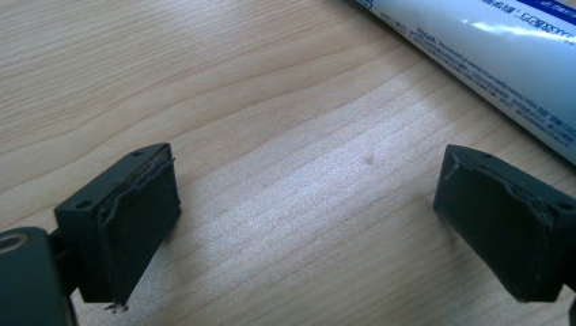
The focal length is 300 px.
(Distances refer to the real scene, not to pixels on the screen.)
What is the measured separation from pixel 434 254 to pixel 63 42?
0.173 meters

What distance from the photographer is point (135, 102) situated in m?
0.118

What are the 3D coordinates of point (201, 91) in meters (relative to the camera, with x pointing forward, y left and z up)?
(0.120, 0.035, 0.029)

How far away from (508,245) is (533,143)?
0.230ft

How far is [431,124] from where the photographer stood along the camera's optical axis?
0.117 meters

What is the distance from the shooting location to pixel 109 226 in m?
0.060

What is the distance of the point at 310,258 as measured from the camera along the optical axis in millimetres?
96

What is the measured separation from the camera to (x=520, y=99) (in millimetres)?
105

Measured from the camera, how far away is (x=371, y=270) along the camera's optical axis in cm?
9.5

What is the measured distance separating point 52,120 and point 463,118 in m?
0.163

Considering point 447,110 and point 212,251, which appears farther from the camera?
point 447,110

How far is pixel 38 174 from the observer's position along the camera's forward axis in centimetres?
10.5

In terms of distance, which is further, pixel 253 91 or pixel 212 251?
pixel 253 91

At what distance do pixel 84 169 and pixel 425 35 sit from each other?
0.463 ft

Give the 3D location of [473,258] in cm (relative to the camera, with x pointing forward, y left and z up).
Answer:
(9.7, -6.2, -3.2)

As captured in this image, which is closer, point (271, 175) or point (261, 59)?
point (271, 175)

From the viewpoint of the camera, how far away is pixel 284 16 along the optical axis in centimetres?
13.7

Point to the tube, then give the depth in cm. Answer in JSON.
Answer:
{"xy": [489, 46], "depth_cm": 10.4}
